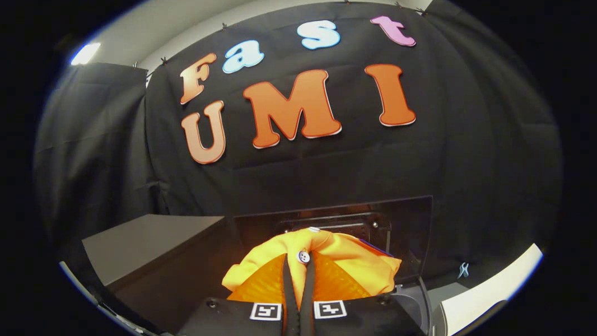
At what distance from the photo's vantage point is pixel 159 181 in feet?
2.788

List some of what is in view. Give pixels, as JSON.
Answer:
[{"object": "small white button", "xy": [304, 256]}, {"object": "washing machine", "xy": [424, 301]}, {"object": "yellow-orange garment", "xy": [349, 259]}, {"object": "grey table", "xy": [148, 239]}]

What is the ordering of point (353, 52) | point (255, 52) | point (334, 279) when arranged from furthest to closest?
point (255, 52)
point (353, 52)
point (334, 279)

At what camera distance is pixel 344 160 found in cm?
71.0

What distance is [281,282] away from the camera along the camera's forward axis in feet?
0.286

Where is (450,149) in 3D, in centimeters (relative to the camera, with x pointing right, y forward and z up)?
(70.1, 60.2, 10.9)

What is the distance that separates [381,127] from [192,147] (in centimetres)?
90.9

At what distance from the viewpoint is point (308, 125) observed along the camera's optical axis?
28.10 inches

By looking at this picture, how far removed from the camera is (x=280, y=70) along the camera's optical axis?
0.704 m

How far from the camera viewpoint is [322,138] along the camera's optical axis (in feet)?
2.339

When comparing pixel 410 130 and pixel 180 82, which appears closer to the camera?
pixel 410 130

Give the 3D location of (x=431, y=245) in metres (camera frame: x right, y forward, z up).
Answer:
(0.717, 0.675, -0.468)

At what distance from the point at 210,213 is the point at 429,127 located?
119.3cm

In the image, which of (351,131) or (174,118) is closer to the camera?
(351,131)

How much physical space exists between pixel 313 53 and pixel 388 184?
0.752m

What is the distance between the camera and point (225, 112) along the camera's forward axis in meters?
0.773

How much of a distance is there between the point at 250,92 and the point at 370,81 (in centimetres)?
53.5

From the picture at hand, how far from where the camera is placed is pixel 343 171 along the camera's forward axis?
2.351 ft
